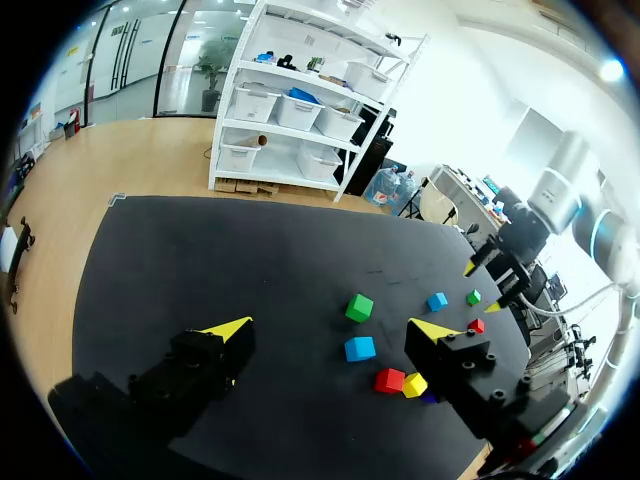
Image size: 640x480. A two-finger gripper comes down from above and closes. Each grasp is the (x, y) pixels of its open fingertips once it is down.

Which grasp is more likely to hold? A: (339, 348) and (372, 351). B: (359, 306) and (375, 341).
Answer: A

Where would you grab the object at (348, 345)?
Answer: [[353, 331], [358, 372]]

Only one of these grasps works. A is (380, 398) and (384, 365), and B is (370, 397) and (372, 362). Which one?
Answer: A

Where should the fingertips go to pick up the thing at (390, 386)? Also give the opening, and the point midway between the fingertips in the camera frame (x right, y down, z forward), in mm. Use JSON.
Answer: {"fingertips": [[386, 364], [389, 399]], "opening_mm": 57, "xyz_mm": [87, 204, 255]}

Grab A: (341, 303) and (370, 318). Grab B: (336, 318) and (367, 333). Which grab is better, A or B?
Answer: A

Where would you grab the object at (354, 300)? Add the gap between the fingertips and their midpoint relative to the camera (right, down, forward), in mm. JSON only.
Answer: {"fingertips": [[337, 300], [374, 318]], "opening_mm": 71, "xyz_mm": [43, 105, 326]}

